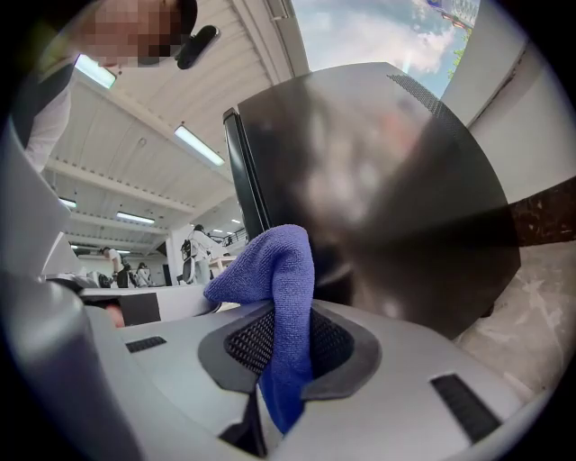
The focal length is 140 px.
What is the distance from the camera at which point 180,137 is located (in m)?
1.625

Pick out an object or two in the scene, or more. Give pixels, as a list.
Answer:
- cloth [269, 266]

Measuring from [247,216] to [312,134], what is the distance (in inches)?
5.27

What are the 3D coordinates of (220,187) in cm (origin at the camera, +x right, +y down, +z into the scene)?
(-216.6, -135.0, 377.1)

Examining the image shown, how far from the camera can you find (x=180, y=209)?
3.616 m

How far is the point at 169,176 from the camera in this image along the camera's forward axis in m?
2.542

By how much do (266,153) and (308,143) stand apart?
0.055 m

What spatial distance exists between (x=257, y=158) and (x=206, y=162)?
333.2cm

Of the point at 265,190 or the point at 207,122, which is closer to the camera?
the point at 265,190

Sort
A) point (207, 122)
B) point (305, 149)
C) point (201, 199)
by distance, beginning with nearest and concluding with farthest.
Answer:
point (305, 149) < point (207, 122) < point (201, 199)

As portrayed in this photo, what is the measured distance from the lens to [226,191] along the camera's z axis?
3.867 m

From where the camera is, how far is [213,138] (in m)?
2.271

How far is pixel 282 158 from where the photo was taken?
0.158m

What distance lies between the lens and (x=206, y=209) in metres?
4.072

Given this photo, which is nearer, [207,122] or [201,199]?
[207,122]

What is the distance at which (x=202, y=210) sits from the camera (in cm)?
410.4

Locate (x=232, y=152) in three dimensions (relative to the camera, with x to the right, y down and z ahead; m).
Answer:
(-0.090, -0.120, 0.180)

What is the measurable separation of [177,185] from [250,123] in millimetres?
4225
